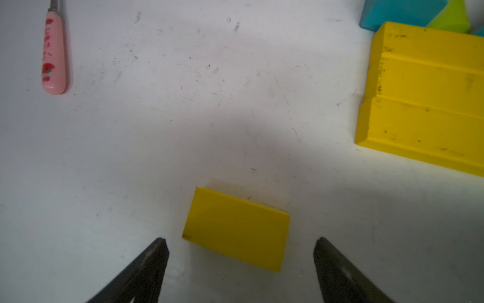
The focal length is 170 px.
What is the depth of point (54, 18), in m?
0.159
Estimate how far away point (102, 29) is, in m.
0.163
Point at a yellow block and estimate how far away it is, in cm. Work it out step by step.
Position in the image: (421, 120)
Opposite edges: (419, 159), (439, 30)
Apparent size = √((439 − 419)² + (159 − 30)²) = 131 px
True size ≈ 8.8 cm
Depth = focal length × true size ÷ apparent size = 170 × 8.8 ÷ 131 = 11.4 cm
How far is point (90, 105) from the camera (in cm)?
14.4
